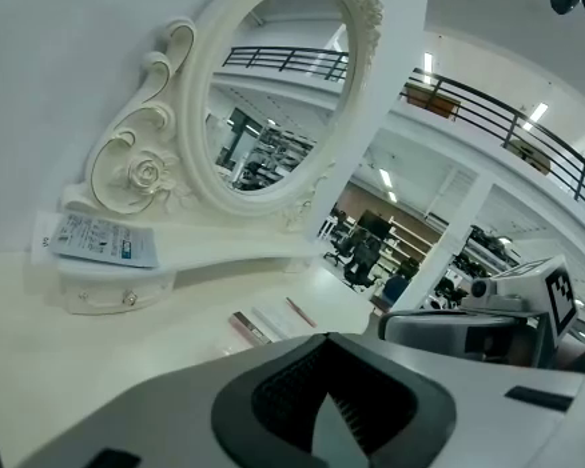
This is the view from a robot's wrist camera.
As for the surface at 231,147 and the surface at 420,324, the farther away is the surface at 231,147.
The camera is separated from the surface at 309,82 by 3.4 metres.
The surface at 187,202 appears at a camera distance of 0.4 metres.
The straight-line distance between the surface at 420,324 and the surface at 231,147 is 5.2 metres.
